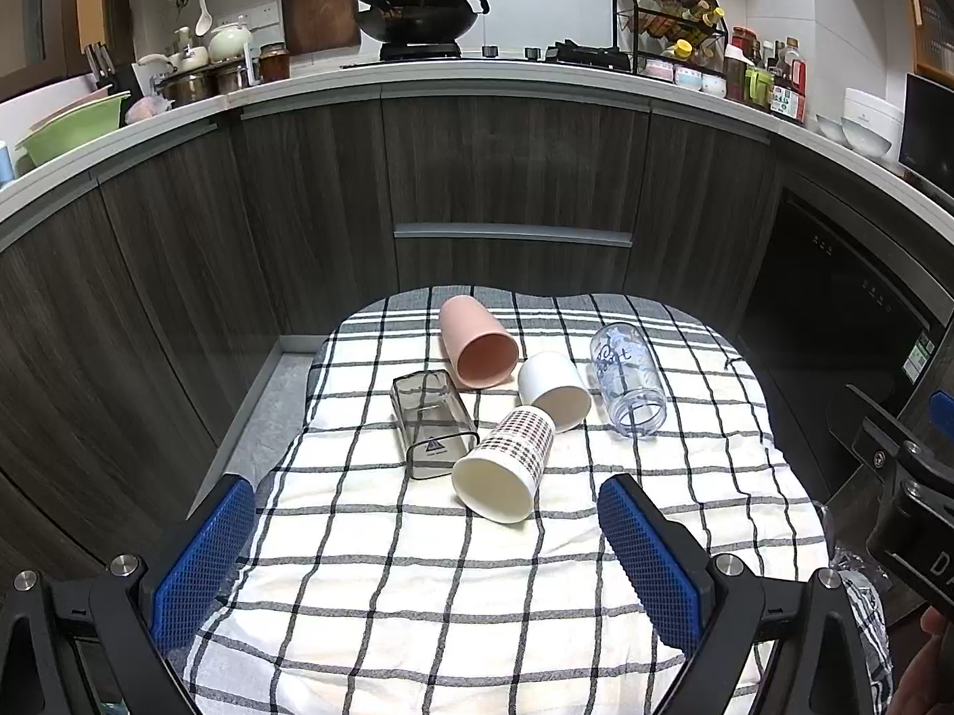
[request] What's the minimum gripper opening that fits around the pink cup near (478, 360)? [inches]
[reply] Approximately 2.6 inches
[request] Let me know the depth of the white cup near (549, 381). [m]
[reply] Approximately 0.380 meters
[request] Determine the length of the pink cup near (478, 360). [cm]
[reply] Approximately 11.5 centimeters
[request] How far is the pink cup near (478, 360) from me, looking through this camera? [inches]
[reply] Approximately 18.6 inches
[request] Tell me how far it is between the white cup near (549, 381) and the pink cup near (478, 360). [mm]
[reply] Approximately 112 millimeters
